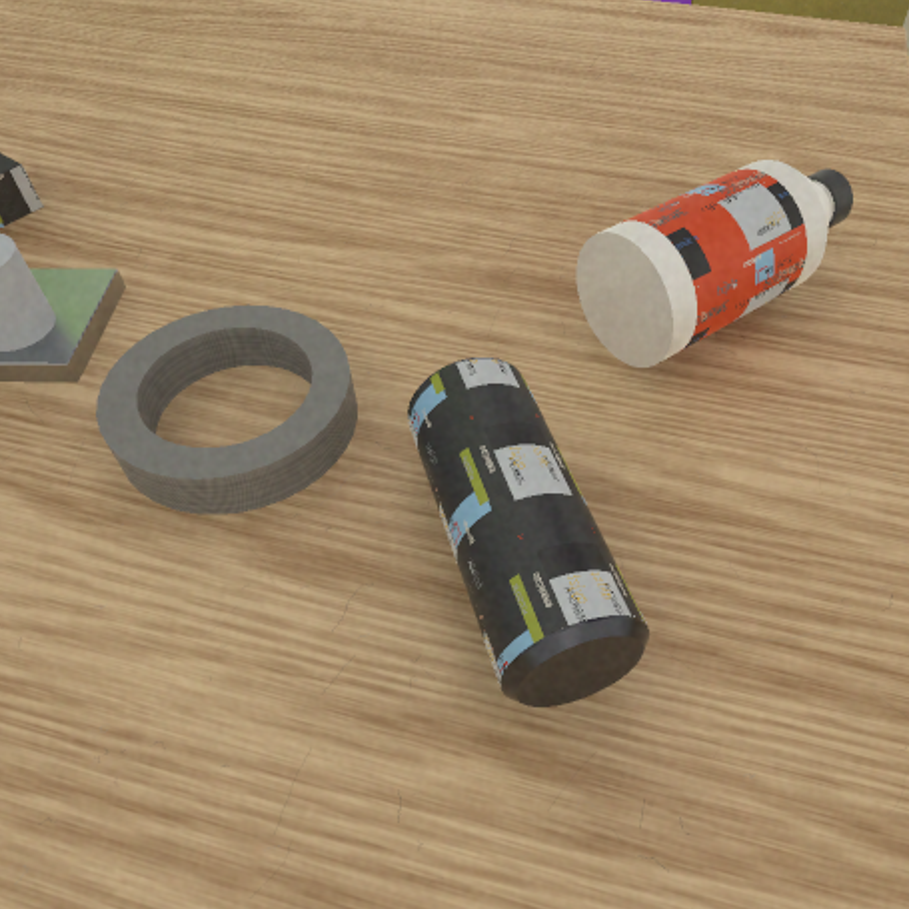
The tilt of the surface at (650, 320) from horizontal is 90°.
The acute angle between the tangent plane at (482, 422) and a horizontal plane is 8°.
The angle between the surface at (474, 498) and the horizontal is 38°.
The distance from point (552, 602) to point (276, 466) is 14.0 cm.
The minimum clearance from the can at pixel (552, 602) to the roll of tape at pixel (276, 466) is 3.2 cm.
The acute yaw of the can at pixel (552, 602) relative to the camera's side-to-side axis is 74°.
